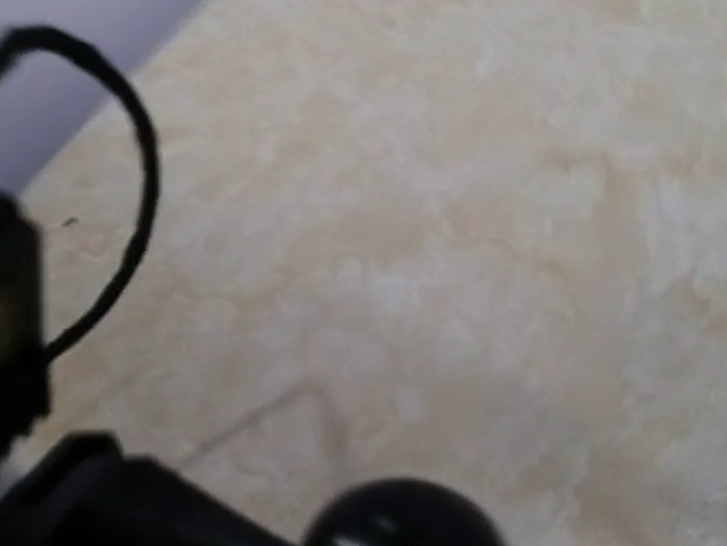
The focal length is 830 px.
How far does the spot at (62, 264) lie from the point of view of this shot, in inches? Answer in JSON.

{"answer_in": 21}

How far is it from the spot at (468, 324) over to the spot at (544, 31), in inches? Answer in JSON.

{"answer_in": 7}

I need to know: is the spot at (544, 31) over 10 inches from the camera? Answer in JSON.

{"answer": true}

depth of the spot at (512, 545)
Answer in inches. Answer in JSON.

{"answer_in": 12}

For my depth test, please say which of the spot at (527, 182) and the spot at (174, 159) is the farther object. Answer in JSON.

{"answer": "spot at (174, 159)"}

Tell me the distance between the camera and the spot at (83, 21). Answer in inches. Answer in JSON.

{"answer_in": 25}

